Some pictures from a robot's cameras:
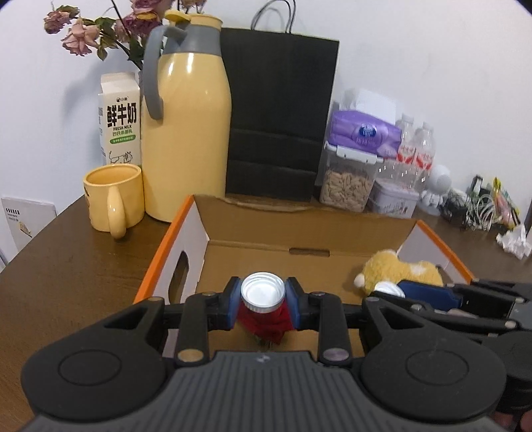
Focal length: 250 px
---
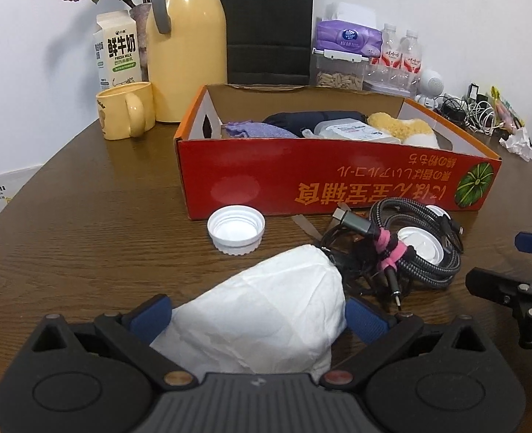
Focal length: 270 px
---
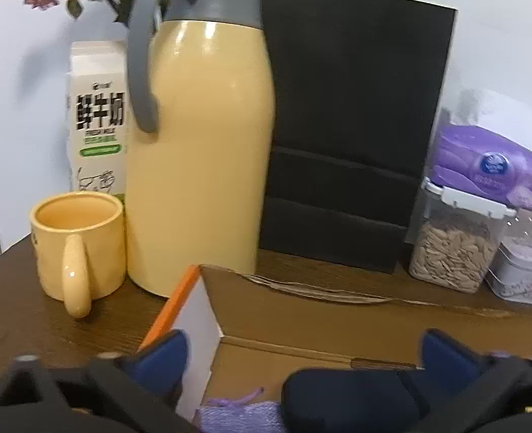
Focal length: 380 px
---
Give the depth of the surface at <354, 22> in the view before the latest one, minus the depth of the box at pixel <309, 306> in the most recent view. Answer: 18.2 centimeters
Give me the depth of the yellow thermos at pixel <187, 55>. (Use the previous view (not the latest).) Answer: 36.1 centimeters
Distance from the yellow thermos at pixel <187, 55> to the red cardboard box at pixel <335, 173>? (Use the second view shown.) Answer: 32.0 centimeters
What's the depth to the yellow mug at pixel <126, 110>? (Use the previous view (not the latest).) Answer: 34.9 centimeters
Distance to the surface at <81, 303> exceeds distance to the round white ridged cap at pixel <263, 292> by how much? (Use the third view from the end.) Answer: 6.4 centimeters
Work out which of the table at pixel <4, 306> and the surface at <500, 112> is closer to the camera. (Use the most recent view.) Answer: The table at pixel <4, 306>
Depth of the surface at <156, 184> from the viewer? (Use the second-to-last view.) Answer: 27.0 centimeters
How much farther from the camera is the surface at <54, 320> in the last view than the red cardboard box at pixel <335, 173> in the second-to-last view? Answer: 9.0 centimeters
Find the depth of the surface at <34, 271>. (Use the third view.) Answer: 35.4 centimeters
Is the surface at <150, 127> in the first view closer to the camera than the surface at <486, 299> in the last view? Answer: Yes
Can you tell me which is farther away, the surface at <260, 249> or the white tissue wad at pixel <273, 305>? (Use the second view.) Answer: The surface at <260, 249>
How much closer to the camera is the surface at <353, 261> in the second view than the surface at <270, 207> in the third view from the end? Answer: 13.9 centimeters
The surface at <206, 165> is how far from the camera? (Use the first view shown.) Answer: 34.5 centimeters
